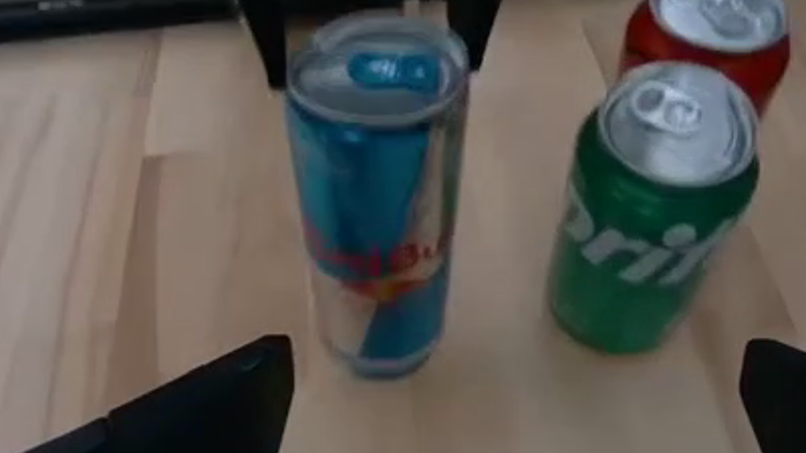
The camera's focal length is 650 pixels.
Imagine showing someone this image flipped left-to-right; which object would they see farther right, the silver-topped can at pixel column 377, row 79 or the green can at pixel column 665, row 147?
Answer:
The silver-topped can
With the origin at the silver-topped can at pixel column 377, row 79 and x increasing to the left in the image, is the green can at pixel column 665, row 147's x coordinate negative or positive?
Answer:
Negative
